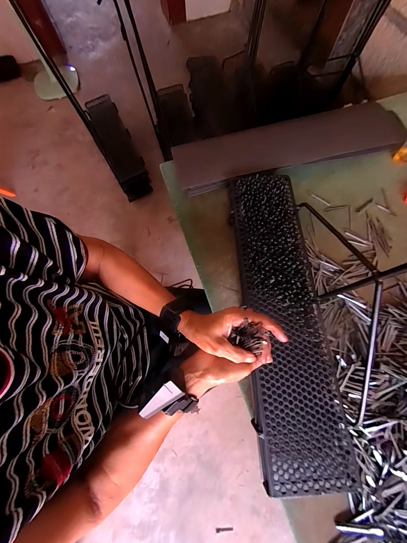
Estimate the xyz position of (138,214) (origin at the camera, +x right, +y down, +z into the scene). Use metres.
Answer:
(-0.377, -0.330, 1.248)

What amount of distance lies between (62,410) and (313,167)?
73.7 cm

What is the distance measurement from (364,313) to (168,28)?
2.311 meters

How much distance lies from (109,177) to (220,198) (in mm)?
965

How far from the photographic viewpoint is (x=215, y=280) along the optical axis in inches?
20.03

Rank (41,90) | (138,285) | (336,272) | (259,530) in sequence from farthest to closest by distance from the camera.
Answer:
1. (41,90)
2. (259,530)
3. (336,272)
4. (138,285)

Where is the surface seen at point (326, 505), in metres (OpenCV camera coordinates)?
(0.217, 0.414, 0.380)

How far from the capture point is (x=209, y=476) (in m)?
0.846

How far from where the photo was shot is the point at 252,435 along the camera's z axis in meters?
0.895

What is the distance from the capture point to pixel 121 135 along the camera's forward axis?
110.0cm

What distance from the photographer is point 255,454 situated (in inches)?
34.25

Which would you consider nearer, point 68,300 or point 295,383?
point 68,300

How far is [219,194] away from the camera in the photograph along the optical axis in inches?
23.03

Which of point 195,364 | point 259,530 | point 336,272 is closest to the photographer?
point 195,364

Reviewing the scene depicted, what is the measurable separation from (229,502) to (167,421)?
84.9 centimetres

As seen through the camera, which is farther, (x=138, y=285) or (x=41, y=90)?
(x=41, y=90)

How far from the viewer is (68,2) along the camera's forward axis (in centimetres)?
165.5

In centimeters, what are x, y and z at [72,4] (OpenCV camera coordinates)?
(-100.8, -205.4, 165.6)

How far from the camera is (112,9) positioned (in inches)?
62.88

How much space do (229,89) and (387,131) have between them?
79.5 centimetres

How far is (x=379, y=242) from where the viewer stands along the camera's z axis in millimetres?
540

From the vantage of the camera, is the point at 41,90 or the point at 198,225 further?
the point at 41,90

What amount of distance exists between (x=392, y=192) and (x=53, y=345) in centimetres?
81.8
